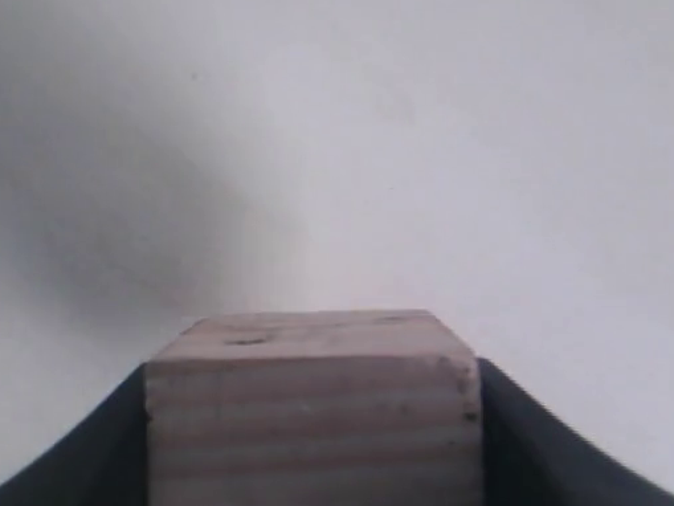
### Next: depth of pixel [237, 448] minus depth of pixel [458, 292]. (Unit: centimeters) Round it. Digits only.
-9

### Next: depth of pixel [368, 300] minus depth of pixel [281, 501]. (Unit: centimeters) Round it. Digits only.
11

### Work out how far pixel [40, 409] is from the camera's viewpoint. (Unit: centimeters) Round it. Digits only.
18

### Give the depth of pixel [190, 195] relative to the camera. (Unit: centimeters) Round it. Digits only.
18

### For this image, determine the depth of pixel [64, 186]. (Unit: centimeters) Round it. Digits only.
17

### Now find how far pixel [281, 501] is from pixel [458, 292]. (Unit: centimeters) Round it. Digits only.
12

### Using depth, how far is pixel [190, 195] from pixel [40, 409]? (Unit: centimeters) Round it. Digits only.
7

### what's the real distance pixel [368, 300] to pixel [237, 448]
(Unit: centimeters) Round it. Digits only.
9

